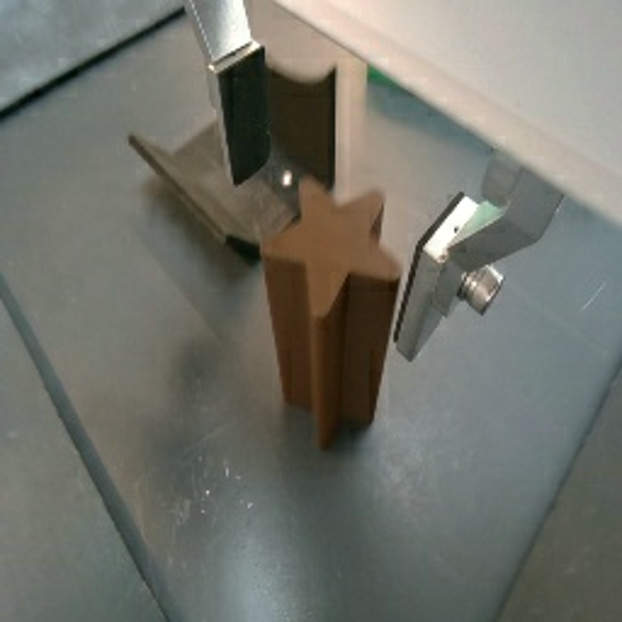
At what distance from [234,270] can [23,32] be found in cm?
31.6

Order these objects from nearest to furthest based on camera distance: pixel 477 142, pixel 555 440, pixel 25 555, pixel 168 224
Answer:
pixel 25 555 < pixel 555 440 < pixel 168 224 < pixel 477 142

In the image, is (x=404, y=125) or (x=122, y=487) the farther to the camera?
(x=404, y=125)

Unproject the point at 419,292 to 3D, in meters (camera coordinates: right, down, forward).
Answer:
(0.035, -0.004, 0.115)

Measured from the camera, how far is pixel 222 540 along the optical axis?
19.5 cm

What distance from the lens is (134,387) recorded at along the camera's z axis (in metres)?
0.24

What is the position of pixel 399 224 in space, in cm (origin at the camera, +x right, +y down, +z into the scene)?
(7.2, -4.9, 28.5)

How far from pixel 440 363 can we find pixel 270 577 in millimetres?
134

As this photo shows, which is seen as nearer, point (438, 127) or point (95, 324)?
point (95, 324)

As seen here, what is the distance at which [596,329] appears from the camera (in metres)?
0.24

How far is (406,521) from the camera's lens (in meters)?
0.20

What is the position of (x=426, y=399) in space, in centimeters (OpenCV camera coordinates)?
(7.2, 3.9, 22.4)

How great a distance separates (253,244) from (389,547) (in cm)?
16.5

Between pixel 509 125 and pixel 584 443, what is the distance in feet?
0.62

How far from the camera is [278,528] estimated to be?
197 millimetres

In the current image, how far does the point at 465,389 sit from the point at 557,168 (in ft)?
0.57

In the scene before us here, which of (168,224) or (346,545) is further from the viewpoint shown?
(168,224)

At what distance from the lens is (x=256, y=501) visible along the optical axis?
203 millimetres

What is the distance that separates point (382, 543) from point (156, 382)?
15.0 centimetres

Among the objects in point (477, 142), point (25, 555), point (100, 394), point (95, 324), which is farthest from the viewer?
point (477, 142)

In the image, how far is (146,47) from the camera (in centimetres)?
41.9

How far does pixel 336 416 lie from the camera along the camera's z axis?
20.6cm

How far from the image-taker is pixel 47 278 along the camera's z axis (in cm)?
27.9
